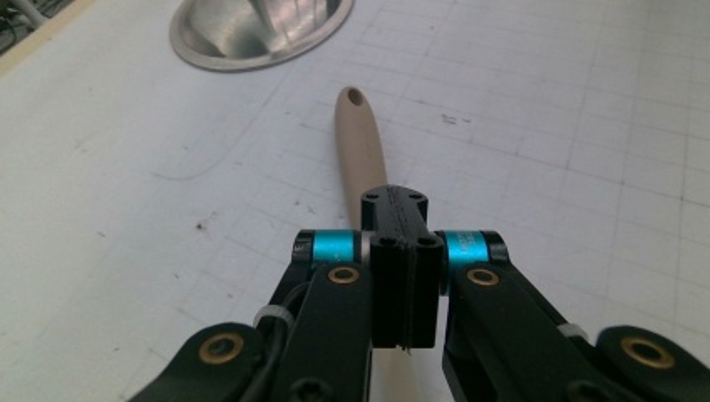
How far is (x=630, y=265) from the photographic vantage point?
0.490 feet

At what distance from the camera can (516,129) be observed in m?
0.193

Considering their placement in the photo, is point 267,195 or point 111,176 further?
point 111,176

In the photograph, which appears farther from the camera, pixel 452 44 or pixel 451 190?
pixel 452 44

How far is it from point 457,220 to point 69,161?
23.7 centimetres

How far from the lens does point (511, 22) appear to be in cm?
23.7

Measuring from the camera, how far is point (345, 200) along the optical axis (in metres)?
0.182

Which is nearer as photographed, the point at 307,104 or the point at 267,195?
the point at 267,195

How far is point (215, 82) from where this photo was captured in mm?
246

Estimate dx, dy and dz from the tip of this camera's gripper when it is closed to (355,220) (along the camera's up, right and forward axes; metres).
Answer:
(-0.003, -0.010, 0.058)

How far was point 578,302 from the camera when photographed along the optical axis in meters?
0.145

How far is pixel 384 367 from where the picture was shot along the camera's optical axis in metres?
0.135

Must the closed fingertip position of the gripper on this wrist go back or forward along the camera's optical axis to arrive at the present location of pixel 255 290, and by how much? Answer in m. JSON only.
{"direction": "forward", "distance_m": 0.053}

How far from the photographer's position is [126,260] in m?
0.183

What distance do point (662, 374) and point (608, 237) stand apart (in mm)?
134

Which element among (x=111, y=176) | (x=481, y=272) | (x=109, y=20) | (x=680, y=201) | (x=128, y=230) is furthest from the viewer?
(x=109, y=20)

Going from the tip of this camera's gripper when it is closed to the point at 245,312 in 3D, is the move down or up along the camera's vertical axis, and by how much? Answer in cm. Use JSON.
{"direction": "down", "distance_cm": 4.4}

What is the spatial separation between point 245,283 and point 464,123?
0.464ft

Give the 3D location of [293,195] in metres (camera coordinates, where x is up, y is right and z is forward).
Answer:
(0.002, -0.031, 0.190)

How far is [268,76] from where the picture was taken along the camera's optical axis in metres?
0.242

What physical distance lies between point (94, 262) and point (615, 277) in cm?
24.4

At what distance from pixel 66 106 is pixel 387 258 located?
0.291m

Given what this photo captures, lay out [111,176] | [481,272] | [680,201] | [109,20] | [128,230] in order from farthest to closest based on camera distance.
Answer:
[109,20]
[111,176]
[128,230]
[680,201]
[481,272]

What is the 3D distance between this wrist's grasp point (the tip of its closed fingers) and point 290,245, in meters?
0.077

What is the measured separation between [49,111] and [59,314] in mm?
162

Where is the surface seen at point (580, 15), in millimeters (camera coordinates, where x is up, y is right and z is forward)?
(119, 146, 232)

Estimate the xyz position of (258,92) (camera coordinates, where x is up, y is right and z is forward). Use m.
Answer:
(0.069, -0.061, 0.235)
